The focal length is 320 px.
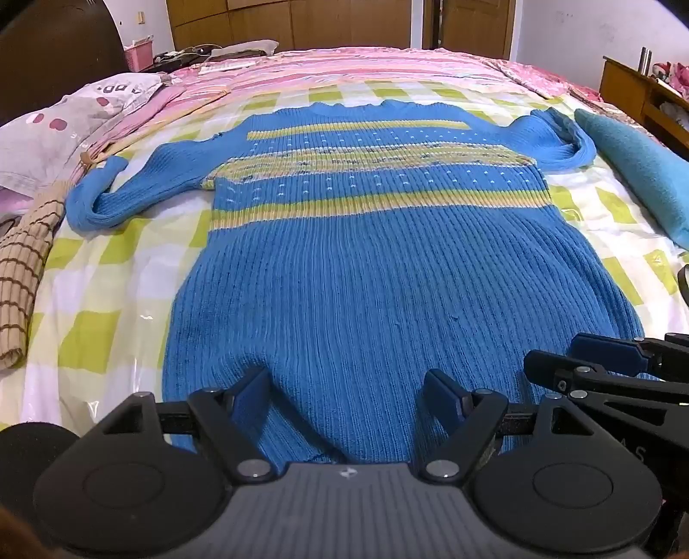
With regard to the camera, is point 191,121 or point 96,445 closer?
point 96,445

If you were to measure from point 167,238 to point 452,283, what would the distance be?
237 mm

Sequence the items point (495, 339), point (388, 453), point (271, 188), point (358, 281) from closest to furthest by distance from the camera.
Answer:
1. point (388, 453)
2. point (495, 339)
3. point (358, 281)
4. point (271, 188)

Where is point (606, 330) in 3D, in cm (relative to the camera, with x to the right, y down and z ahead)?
(18.4, 2.4, 17.2)

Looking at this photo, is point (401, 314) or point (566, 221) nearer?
point (401, 314)

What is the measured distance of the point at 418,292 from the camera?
0.199 m

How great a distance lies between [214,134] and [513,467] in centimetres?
47.9

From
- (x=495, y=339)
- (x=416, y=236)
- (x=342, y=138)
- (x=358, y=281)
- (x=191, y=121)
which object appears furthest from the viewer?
(x=191, y=121)

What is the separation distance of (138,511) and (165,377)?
13.2 centimetres

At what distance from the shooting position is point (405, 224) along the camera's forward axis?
24.0 centimetres

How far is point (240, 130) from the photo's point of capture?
13.97 inches

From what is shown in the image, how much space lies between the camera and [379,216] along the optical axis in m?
0.248

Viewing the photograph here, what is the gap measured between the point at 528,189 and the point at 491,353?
0.654 feet

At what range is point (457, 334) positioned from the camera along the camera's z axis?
0.586 ft

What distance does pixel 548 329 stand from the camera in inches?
6.97

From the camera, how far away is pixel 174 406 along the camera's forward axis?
87 mm

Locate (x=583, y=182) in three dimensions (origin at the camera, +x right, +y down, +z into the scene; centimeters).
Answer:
(29.4, -14.2, 29.9)

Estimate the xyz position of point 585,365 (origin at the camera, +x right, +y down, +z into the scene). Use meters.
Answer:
(0.106, 0.030, 0.111)

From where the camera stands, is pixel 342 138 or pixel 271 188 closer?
pixel 271 188

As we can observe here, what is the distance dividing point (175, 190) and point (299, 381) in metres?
0.244

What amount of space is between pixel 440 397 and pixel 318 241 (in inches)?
5.93

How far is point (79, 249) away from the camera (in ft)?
0.842

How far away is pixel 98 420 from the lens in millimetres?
155
